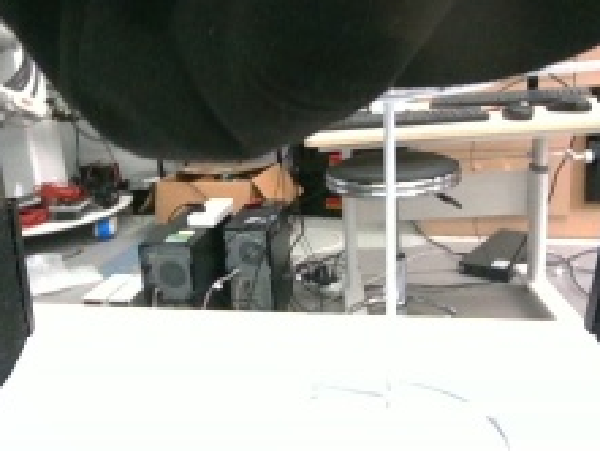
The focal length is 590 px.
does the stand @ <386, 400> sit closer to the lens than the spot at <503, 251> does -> Yes
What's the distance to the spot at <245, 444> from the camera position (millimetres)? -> Approximately 352mm
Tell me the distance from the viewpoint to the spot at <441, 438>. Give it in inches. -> Approximately 13.8in
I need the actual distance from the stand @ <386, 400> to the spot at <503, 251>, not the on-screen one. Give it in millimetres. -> Approximately 1979mm
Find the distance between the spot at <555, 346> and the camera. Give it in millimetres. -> Approximately 442mm
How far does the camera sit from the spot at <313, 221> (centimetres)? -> Approximately 292.6cm
